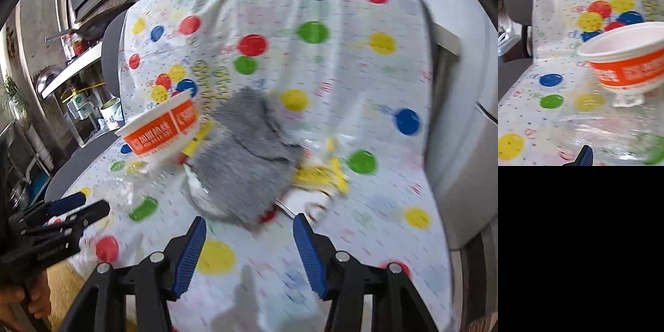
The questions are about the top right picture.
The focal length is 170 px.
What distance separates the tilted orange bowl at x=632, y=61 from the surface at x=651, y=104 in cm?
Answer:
Best guess: 8.6 cm.
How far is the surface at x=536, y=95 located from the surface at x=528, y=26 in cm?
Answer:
It comes to 22.8 cm.
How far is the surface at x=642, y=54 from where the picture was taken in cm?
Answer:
17.0 cm, roughly.
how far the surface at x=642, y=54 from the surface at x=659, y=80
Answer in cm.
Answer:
I get 4.9 cm.
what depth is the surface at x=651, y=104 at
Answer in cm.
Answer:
22.3 cm, roughly.
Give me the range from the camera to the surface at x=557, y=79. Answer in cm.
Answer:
The depth is 33.0 cm.
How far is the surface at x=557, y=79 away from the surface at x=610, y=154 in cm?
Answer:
19.6 cm
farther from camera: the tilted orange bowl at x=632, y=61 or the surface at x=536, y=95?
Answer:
the surface at x=536, y=95
